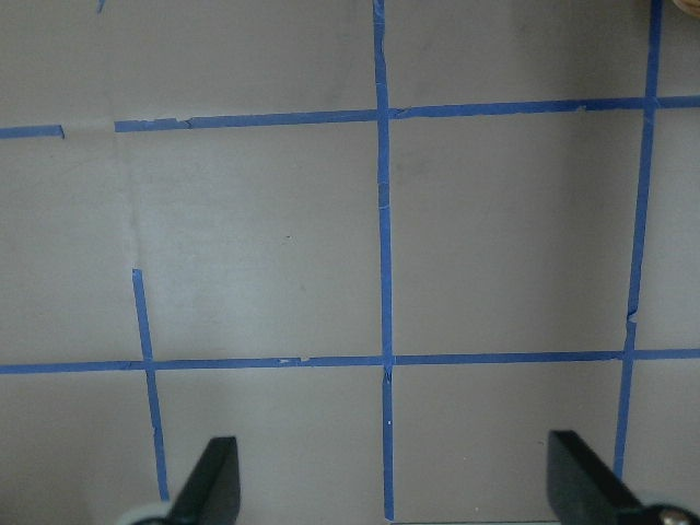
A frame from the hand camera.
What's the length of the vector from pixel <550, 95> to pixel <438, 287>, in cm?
19.9
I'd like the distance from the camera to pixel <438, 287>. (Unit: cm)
49.3
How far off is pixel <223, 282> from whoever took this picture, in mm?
501
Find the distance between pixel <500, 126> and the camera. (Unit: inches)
18.0
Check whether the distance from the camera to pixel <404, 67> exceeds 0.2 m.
yes
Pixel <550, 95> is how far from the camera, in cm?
44.9
